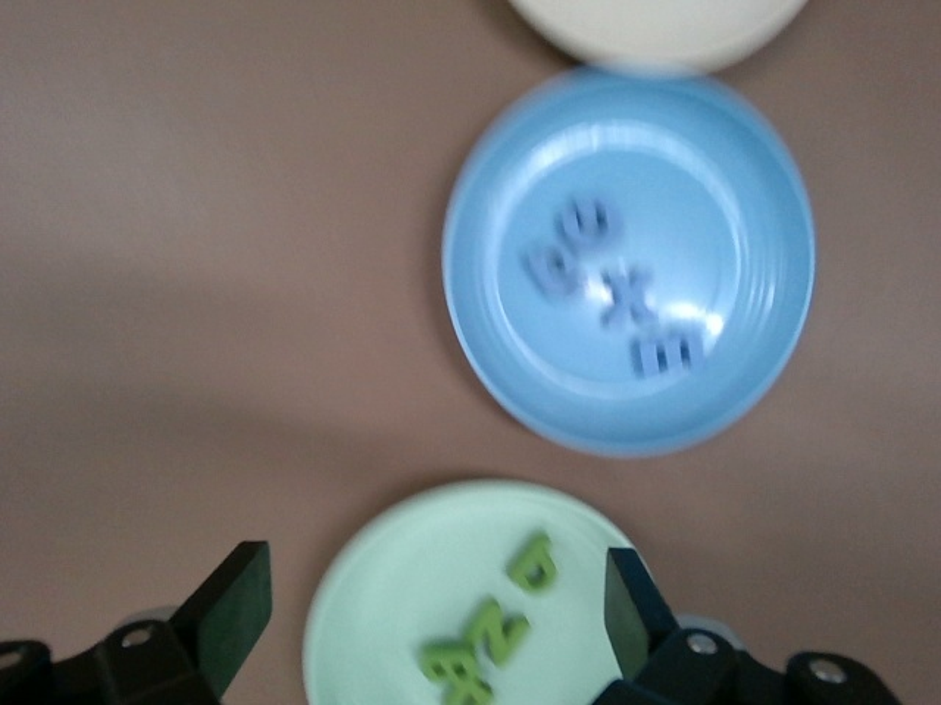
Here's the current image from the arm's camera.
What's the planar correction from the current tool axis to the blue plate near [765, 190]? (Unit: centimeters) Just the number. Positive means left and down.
[-16.3, -13.9]
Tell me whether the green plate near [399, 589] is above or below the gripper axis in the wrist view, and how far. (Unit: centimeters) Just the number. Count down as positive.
+7.5
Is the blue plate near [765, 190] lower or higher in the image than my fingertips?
higher
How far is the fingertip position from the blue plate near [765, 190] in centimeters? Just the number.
26.0
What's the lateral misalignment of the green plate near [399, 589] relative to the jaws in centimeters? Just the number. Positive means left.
+3.1
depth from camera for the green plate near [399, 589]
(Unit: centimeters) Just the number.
30.7
